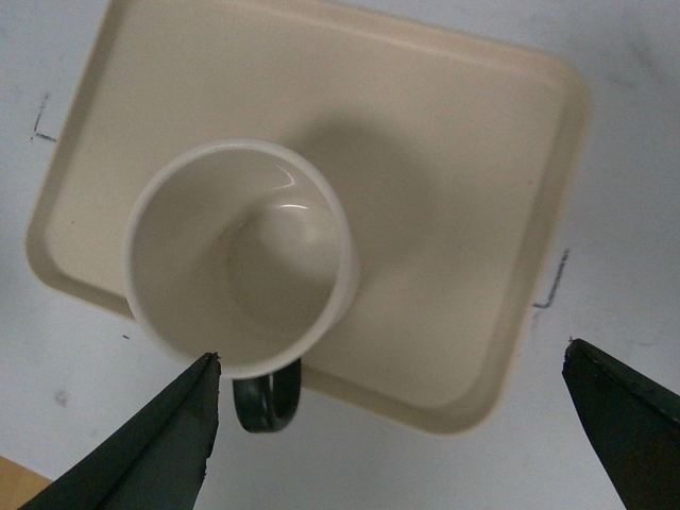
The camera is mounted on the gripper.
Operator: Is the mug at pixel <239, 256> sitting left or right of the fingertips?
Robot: left
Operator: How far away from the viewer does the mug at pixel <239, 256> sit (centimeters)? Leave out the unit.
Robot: 25.8
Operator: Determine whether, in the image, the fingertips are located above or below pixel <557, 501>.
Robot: above
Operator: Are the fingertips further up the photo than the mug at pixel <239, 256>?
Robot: no
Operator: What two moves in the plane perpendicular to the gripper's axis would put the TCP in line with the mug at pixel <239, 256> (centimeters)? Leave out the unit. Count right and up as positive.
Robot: (-7.0, -5.7)
